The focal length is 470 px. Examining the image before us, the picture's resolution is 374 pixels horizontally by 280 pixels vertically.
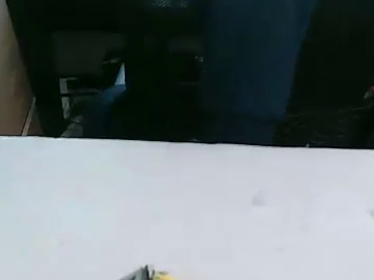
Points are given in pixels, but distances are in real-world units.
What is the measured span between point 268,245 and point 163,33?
1.607 ft

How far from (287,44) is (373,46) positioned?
0.792 feet

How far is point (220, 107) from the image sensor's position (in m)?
0.75

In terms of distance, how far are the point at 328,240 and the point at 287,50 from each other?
344mm

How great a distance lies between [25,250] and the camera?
42.5cm

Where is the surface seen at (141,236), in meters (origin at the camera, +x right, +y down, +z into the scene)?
(-0.043, 0.092, 0.438)

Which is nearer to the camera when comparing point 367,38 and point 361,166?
point 361,166

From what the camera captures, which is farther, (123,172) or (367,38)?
(367,38)

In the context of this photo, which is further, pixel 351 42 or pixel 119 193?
pixel 351 42

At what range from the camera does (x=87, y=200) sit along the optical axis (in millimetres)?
482

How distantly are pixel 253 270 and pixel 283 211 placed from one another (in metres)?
0.09

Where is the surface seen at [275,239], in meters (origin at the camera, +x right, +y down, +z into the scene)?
(0.085, 0.096, 0.442)

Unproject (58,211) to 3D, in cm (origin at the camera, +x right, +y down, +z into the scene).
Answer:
(-12.9, 7.3, 46.6)

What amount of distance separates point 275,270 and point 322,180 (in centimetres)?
15.8

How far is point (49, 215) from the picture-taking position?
18.25 inches

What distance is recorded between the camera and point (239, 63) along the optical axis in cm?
69.8

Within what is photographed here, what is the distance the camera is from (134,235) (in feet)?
1.44

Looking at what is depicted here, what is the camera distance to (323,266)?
415mm

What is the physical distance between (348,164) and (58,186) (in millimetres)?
334

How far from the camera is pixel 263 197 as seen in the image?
497mm

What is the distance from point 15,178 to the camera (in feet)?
1.68
